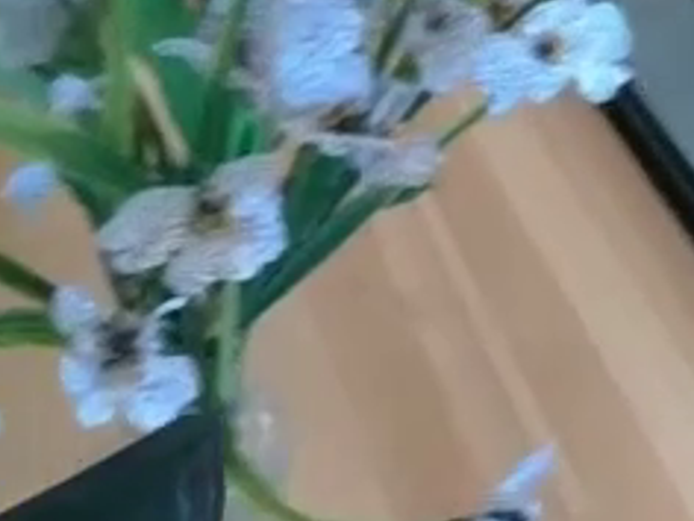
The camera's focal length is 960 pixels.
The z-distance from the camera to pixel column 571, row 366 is 51.2 cm.
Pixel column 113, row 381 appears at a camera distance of 18.0 cm.
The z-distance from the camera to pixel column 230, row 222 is 17.4 cm.
